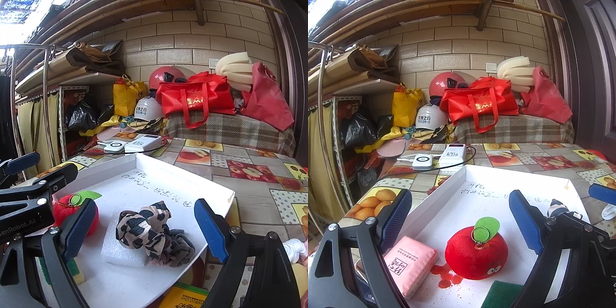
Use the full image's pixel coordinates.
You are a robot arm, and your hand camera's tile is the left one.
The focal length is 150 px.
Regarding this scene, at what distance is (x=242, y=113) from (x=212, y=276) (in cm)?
80.6

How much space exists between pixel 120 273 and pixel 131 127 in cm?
82.0

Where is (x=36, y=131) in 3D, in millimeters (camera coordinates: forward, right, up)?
(1027, -1082, 225)

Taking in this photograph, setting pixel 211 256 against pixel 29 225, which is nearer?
pixel 29 225

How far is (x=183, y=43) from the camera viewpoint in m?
0.849

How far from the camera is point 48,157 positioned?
1045mm

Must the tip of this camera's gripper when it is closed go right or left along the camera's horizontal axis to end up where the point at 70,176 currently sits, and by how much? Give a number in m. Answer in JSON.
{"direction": "left", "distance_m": 0.075}

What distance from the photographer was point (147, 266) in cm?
13.0

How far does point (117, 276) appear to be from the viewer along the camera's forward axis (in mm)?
114

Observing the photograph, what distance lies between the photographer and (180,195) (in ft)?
0.870

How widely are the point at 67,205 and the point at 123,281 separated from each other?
11.7cm

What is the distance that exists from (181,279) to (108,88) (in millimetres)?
1288

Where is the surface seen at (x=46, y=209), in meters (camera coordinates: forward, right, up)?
(0.072, -0.070, -0.036)

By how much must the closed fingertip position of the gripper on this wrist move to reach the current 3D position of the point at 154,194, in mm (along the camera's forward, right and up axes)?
(141, 7, -33)

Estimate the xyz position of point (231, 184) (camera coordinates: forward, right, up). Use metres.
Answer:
(0.303, 0.181, -0.069)

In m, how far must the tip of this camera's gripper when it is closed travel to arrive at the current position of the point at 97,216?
0.101

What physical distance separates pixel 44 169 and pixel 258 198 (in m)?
1.561

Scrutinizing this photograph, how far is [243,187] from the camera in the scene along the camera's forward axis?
0.936ft

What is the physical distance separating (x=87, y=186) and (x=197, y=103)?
593 millimetres

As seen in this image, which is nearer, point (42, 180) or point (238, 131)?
point (42, 180)

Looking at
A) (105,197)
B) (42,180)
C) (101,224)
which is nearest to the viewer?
(42,180)

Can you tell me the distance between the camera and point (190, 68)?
2.966 ft

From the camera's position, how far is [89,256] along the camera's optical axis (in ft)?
0.439

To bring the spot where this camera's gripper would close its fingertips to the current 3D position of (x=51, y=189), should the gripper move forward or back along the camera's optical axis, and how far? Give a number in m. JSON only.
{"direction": "back", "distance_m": 0.029}

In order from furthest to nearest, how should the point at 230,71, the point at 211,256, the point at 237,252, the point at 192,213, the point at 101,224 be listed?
the point at 230,71, the point at 192,213, the point at 101,224, the point at 211,256, the point at 237,252

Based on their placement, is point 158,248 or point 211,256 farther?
point 211,256

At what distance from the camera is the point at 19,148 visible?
1.794ft
